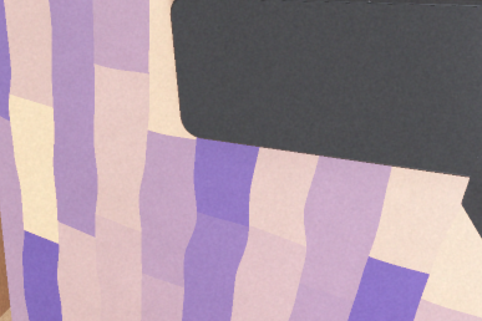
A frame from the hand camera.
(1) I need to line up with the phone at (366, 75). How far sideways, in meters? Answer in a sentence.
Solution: To be in line with the phone at (366, 75), the fingertips should slide 0.07 meters to the right.
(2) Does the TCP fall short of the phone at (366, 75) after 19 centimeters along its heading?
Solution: No
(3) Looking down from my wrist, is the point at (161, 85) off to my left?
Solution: Yes
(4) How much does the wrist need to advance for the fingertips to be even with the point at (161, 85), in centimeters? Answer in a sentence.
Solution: The along-axis distance from the fingertips to the point at (161, 85) works out to 16 centimeters.
